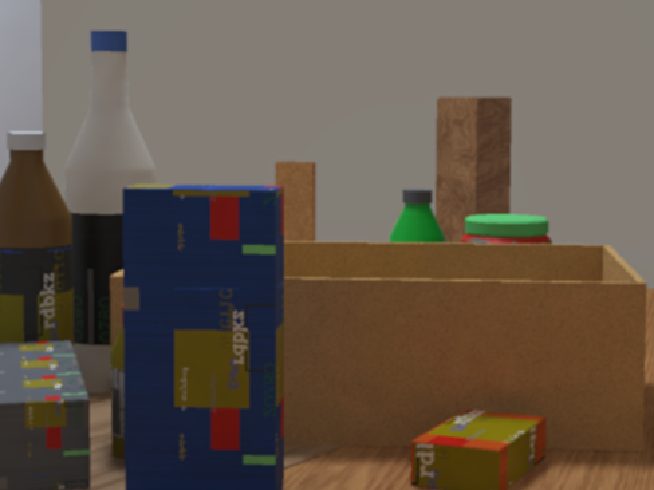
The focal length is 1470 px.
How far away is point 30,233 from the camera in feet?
3.754

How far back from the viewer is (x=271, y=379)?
2.925 ft

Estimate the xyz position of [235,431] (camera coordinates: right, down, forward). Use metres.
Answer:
(-0.056, 0.113, 0.897)

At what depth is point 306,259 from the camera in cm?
129.8

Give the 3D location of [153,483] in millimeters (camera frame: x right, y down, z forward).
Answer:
(-106, 146, 905)

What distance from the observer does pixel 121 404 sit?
1.012 metres

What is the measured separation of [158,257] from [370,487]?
0.670 ft

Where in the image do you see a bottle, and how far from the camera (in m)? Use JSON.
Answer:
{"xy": [27, 251], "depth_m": 1.145}

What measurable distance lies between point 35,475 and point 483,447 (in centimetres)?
28.2

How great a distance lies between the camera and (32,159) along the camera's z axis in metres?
1.160

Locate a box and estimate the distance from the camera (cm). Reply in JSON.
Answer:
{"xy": [479, 451], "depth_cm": 92.6}

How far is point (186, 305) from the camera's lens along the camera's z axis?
89.2cm

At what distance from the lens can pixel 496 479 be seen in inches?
36.34

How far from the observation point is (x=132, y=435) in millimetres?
904
